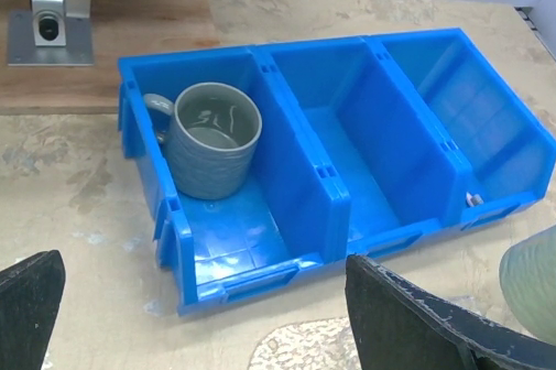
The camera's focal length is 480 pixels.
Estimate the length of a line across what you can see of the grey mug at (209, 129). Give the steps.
Actual size ≈ 12.0 cm
Edges: (193, 85), (233, 192)
Size in the image = √((233 - 193)² + (192 - 85)²) = 114 px
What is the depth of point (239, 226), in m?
0.513
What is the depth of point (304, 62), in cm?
55.1
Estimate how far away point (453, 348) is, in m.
0.079
